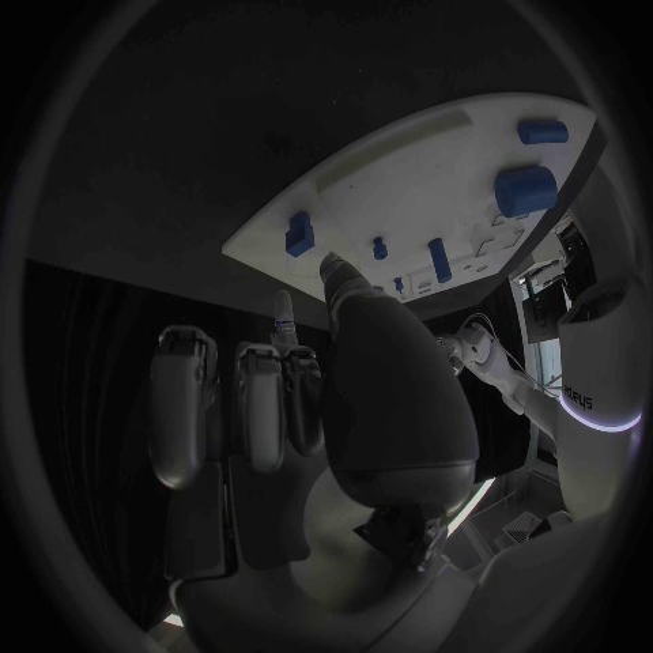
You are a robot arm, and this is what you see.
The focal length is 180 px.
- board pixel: <395, 177>
